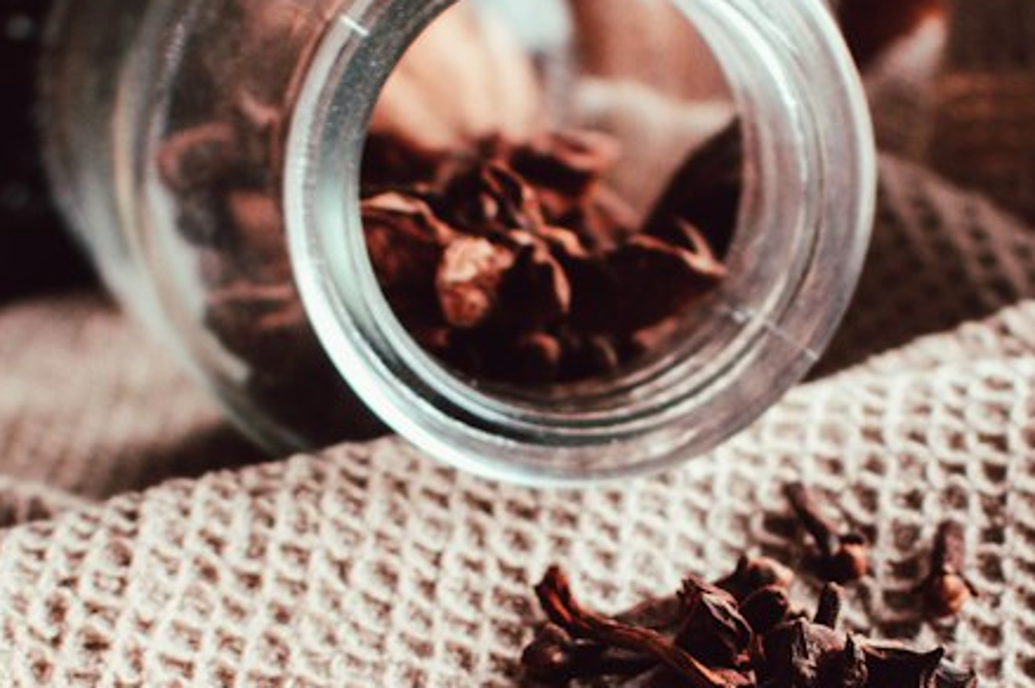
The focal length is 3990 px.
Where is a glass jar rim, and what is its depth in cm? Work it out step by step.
Location: (776, 187)
Opposite edges: (345, 385), (819, 10)
Span in pixels = √((819 − 345)² + (385 − 10)²) = 604 px
True span ≈ 5.4 cm
Distance = focal length × true span ÷ span in pixels = 3990 × 5.4 ÷ 604 = 35.7 cm
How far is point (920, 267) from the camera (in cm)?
40.9
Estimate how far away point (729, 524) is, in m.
0.362
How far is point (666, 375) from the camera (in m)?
0.368
